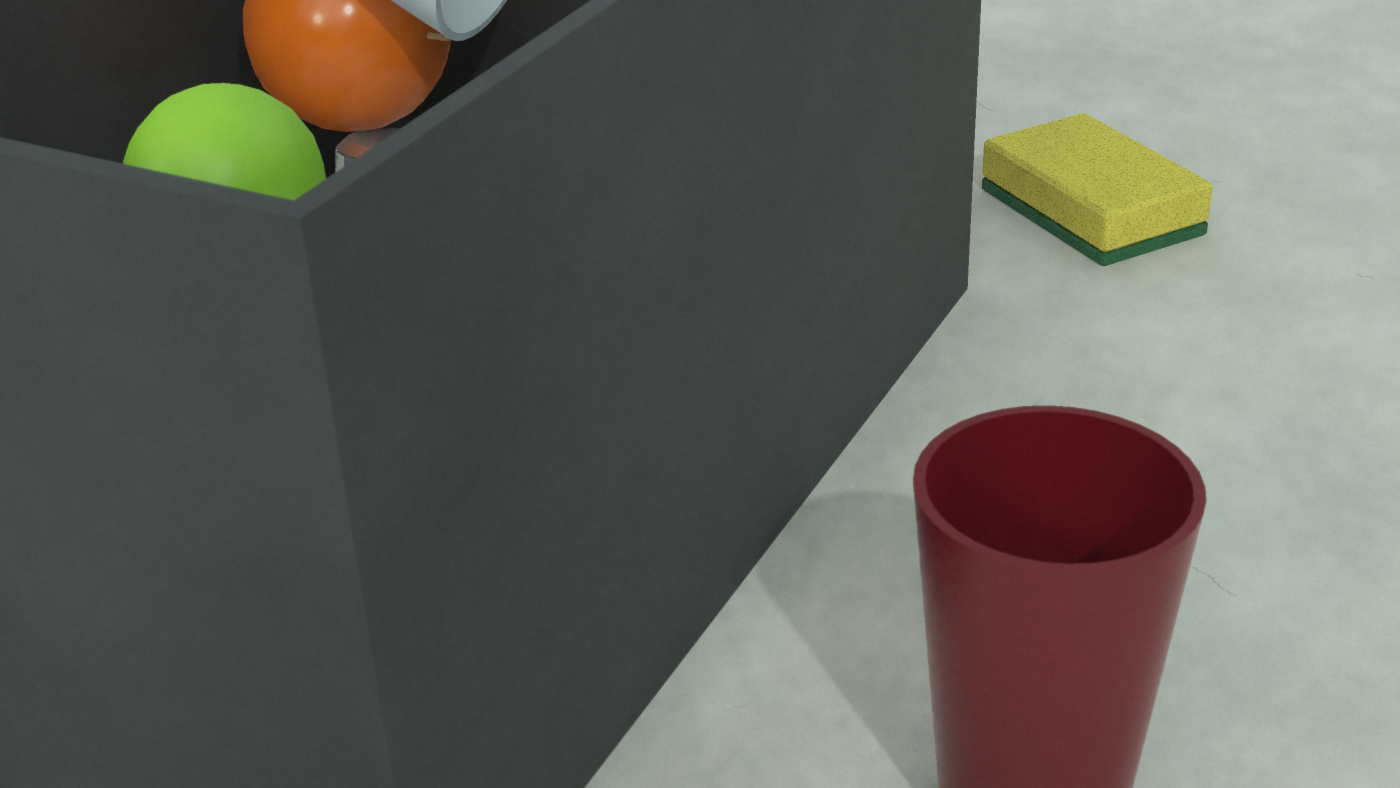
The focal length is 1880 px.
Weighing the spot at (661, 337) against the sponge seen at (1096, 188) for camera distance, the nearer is the spot at (661, 337).
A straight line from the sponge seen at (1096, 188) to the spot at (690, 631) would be 31.5 cm long.
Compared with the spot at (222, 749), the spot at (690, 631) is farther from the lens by 11.9 cm.
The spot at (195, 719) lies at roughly 46.4 cm from the camera.
